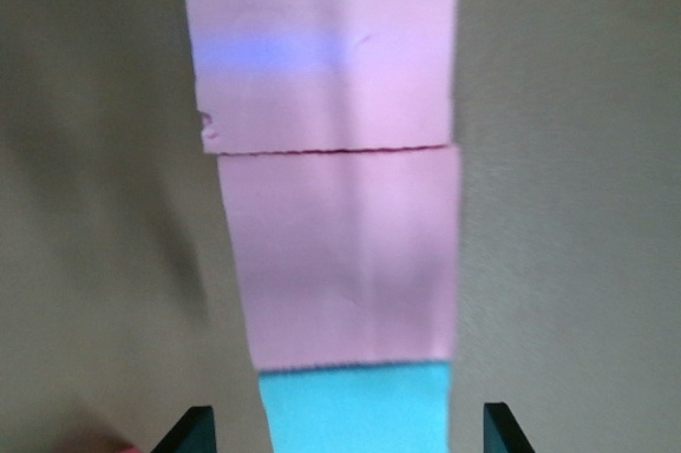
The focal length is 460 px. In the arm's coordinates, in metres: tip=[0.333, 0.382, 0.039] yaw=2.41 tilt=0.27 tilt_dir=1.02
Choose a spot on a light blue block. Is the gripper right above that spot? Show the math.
Light blue block: pixel (360, 437)
Where the gripper would land: (350, 409)
Offset right in the picture: about 0.003 m
Offset up in the picture: about 0.007 m (measured in the arm's xy plane; from this camera angle, the point appears below the landing spot)
Picture right, in the arm's axes = (cos(yaw), sin(yaw)) = (cos(2.41), sin(2.41)) = (-0.744, 0.668)
Picture up, in the arm's axes = (-sin(yaw), cos(yaw)) = (-0.668, -0.744)
Move = offset right * picture right + offset up * picture up = 0.003 * (-0.744, 0.668) + 0.007 * (-0.668, -0.744) = (-0.007, -0.003) m
Target = tip + move = (0.333, 0.382) + (-0.007, -0.003) = (0.326, 0.379) m
Length of the move = sqrt((-0.007)^2 + (-0.003)^2) = 0.008 m
Lined up (within 0.02 m)? 0.008 < 0.02, so yes
